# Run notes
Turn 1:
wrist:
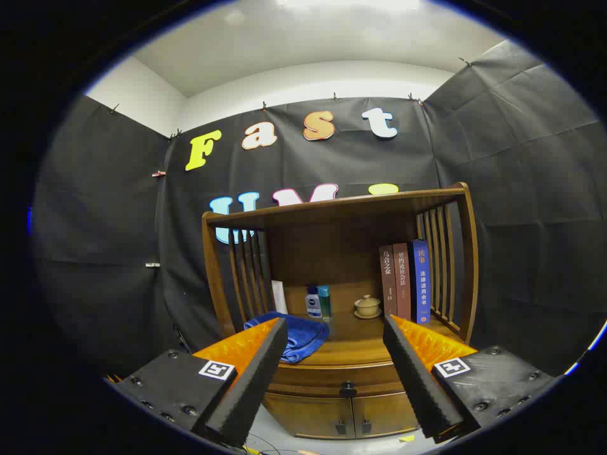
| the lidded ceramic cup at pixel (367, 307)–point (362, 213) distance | 32.3 cm. |
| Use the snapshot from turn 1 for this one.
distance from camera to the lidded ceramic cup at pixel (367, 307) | 56.1 cm. |
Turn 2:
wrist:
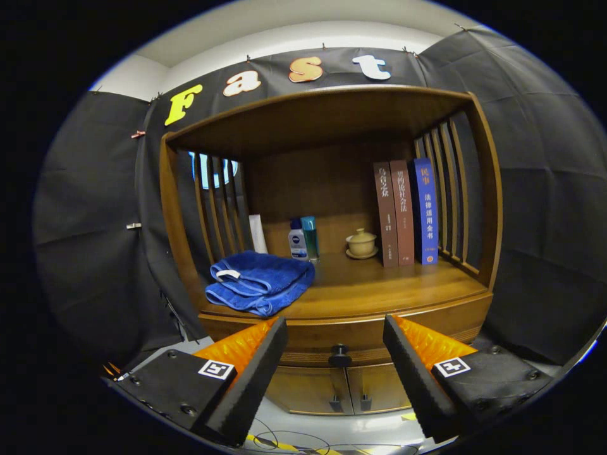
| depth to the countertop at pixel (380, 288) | 34.5 cm. |
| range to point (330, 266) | 50.5 cm. |
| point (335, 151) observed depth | 58.3 cm. |
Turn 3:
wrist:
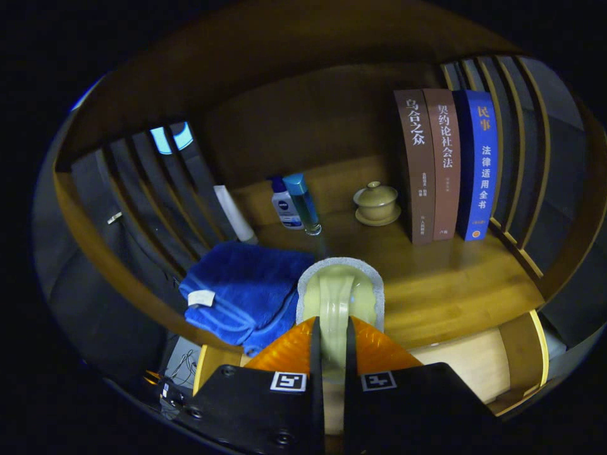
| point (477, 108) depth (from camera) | 13.6 cm. |
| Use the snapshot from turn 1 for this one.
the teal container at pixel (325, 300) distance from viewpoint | 60.8 cm. |
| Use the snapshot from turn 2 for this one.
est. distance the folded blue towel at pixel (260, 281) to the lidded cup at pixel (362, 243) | 28.1 cm. |
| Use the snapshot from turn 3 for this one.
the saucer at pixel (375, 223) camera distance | 35.7 cm. |
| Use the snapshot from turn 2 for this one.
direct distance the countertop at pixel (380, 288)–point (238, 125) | 42.8 cm. |
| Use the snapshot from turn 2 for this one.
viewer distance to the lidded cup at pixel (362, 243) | 50.7 cm. |
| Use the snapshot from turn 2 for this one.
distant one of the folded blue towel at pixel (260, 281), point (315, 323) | The folded blue towel at pixel (260, 281). |
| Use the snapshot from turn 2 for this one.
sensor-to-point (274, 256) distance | 45.6 cm. |
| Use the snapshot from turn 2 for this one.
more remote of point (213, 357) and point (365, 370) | Point (365, 370). |
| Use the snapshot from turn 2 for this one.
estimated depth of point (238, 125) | 31.9 cm. |
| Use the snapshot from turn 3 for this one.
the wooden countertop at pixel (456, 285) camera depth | 20.5 cm. |
